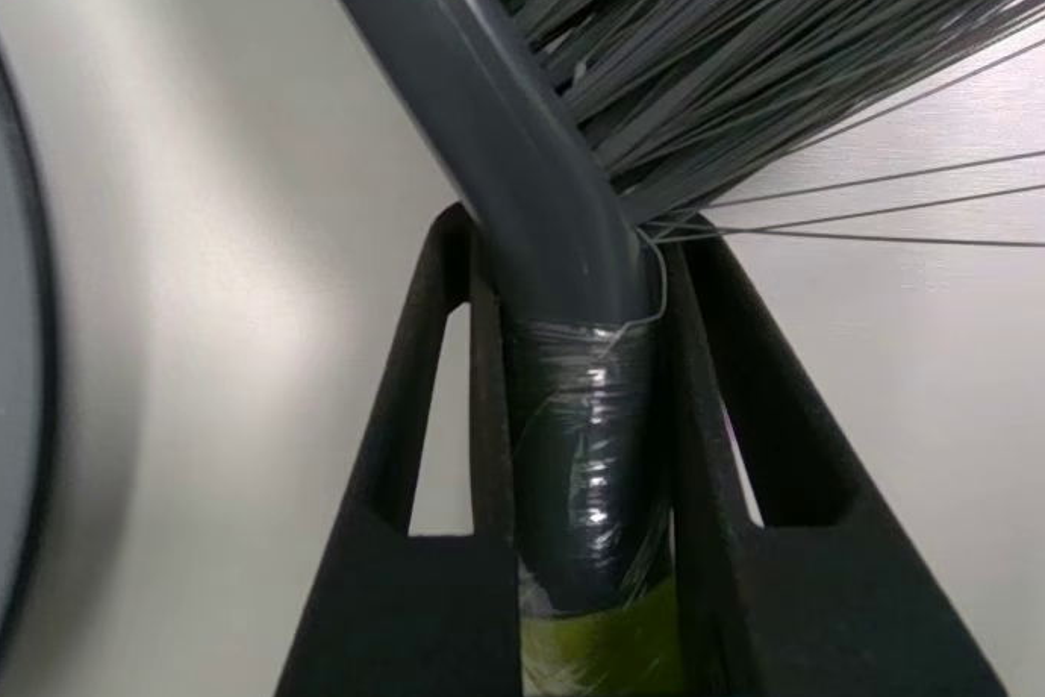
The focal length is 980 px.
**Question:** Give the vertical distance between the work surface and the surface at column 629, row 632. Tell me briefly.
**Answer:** The surface at column 629, row 632 is 5.1 cm above the work surface.

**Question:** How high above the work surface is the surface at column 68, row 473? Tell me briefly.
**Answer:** The surface at column 68, row 473 is 0.0 cm above the work surface.

